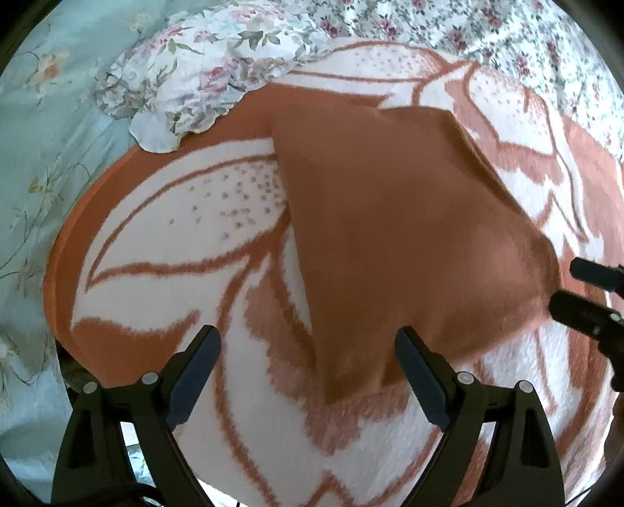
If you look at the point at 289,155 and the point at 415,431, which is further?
the point at 289,155

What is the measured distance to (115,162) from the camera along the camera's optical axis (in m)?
0.302

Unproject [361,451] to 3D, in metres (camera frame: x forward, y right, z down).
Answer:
(0.135, 0.041, 0.141)

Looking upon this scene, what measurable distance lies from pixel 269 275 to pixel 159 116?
360 mm

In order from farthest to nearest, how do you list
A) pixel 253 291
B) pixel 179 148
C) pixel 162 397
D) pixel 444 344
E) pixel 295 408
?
1. pixel 179 148
2. pixel 253 291
3. pixel 295 408
4. pixel 444 344
5. pixel 162 397

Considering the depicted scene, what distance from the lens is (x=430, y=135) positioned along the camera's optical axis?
0.711 ft

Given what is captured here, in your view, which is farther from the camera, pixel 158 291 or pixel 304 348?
pixel 158 291

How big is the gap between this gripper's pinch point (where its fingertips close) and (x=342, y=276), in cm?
4.9

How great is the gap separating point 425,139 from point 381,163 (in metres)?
0.075

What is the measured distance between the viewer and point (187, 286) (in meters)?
0.207

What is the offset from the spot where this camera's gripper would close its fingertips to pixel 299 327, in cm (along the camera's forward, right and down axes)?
(5.6, -0.6, 1.8)

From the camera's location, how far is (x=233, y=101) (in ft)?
1.142

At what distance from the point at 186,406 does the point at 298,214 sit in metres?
0.165

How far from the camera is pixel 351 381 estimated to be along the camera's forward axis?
0.444 ft

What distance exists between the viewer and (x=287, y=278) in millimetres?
205

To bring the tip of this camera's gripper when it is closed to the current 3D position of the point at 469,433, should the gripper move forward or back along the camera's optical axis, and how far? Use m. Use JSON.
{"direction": "back", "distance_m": 0.088}

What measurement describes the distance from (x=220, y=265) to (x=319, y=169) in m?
0.128

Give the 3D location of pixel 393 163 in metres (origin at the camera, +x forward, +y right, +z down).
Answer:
(0.202, 0.081, -0.092)

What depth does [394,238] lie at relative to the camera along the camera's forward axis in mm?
168

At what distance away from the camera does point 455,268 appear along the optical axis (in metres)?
0.151

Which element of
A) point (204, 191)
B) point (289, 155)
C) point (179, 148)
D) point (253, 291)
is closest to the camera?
point (253, 291)

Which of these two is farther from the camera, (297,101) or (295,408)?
(297,101)

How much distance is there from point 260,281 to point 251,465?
161 millimetres

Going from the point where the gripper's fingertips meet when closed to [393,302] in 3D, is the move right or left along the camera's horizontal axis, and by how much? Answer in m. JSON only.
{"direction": "right", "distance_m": 0.057}

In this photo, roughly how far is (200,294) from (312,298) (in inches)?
4.24

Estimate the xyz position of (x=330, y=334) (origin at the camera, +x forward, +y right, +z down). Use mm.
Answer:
(148, 15, 47)

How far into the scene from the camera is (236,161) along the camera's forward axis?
277 millimetres
